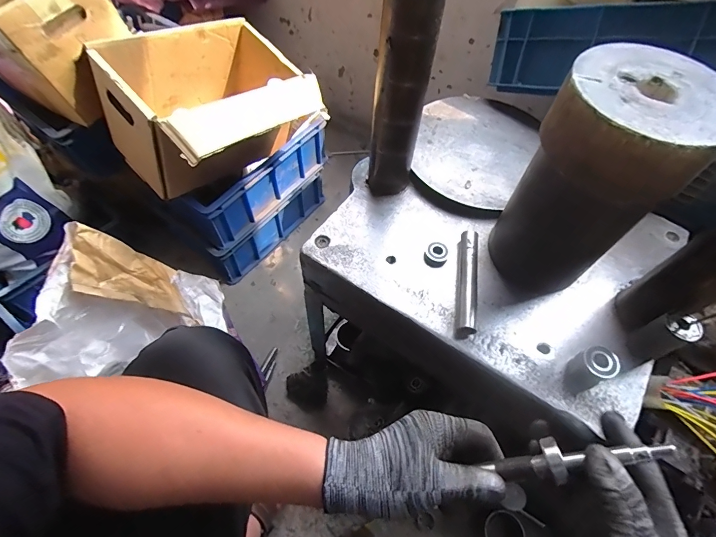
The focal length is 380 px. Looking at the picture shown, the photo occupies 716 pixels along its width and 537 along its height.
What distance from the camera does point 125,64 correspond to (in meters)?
0.658

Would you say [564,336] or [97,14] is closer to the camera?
[564,336]

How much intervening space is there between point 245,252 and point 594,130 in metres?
0.819

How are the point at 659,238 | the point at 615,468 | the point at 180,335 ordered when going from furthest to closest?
the point at 659,238 → the point at 180,335 → the point at 615,468

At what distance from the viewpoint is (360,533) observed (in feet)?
2.354

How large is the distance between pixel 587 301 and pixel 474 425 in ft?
0.957

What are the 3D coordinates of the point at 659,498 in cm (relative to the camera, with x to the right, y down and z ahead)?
(21.9, 16.7, 27.7)

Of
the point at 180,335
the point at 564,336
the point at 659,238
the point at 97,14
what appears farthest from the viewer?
the point at 97,14

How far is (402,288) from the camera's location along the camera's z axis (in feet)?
1.689

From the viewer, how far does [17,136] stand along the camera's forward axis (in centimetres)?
76.0

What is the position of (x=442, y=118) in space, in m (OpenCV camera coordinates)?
(0.148, -0.260, 0.665)

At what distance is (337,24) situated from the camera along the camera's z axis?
3.660 feet

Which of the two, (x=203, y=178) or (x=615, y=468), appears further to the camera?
(x=203, y=178)

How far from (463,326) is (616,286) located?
23.6 cm

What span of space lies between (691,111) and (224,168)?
2.426 feet

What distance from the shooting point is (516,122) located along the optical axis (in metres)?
0.671

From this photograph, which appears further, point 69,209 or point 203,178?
point 69,209

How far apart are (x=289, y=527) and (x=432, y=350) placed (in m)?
0.437

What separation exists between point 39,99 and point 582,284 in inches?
41.00

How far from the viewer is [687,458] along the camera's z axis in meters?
0.494

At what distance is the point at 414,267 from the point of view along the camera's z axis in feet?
1.746

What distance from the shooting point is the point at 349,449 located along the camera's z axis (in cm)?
32.7

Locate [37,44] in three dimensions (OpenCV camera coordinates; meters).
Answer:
(-0.538, -0.376, 0.641)
